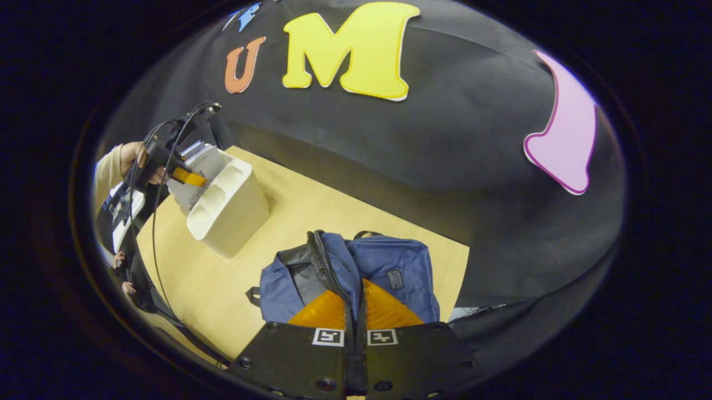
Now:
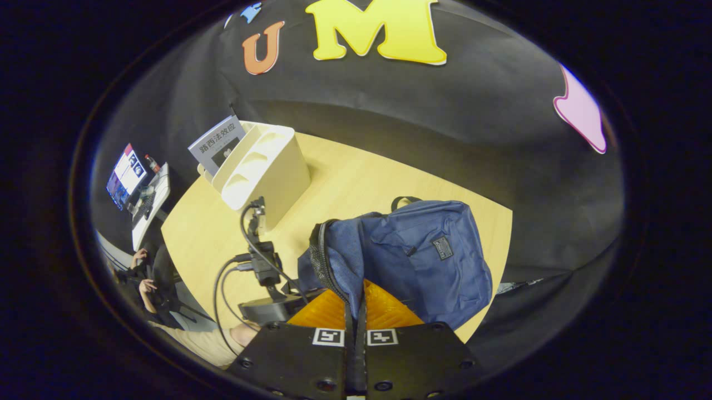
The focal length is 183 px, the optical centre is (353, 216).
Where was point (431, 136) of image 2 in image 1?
[385, 178]
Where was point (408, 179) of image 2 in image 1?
[364, 217]
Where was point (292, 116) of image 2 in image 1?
[261, 142]
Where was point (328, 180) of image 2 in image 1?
[285, 214]
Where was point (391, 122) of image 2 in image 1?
[347, 161]
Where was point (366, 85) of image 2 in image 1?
[326, 121]
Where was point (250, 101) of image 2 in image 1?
[225, 120]
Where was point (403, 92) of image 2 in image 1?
[360, 131]
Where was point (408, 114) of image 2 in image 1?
[364, 155]
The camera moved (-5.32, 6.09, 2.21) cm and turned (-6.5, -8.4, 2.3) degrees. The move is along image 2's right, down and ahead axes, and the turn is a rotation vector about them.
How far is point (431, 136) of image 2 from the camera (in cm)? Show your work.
Same point in image 1: (385, 178)
Lens distortion: too large to triangulate
Depth ≈ 36.8 cm
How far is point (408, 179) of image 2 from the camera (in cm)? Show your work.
Same point in image 1: (364, 217)
Lens distortion: too large to triangulate
Depth ≈ 49.7 cm
